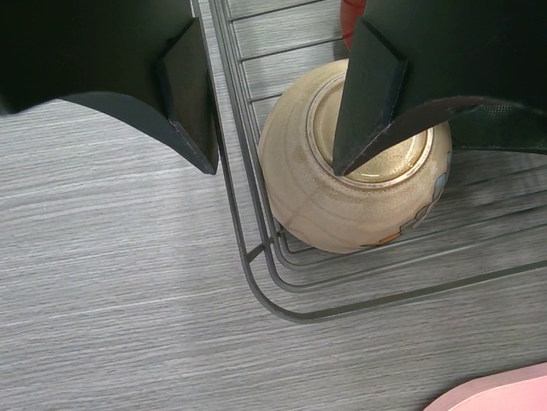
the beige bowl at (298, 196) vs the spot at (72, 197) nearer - The beige bowl at (298, 196)
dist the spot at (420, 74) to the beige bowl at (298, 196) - 99 mm
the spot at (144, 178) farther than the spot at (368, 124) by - 146 mm
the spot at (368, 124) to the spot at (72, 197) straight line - 226 mm
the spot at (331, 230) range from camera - 159 mm
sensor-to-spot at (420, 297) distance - 230 mm
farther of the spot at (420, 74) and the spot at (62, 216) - The spot at (62, 216)
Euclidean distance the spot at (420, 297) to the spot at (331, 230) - 115 mm
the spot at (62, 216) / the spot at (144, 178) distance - 65 mm
